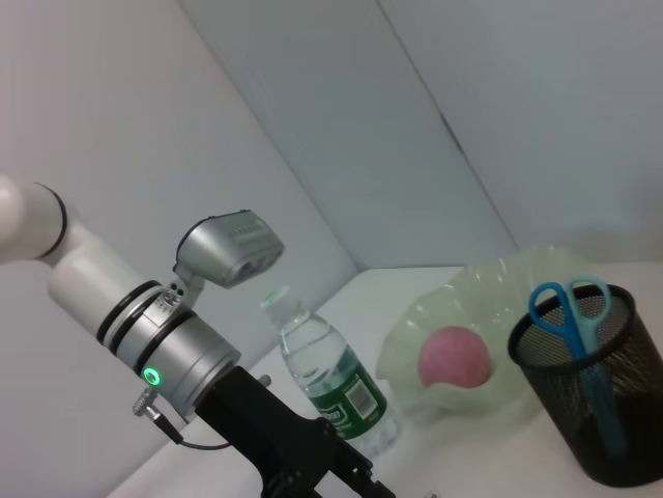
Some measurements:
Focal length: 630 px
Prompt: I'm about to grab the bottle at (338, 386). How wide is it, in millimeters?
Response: 58 millimeters

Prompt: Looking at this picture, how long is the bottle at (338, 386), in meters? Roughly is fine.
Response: 0.18 meters

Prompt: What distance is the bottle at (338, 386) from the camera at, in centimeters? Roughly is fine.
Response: 56 centimeters

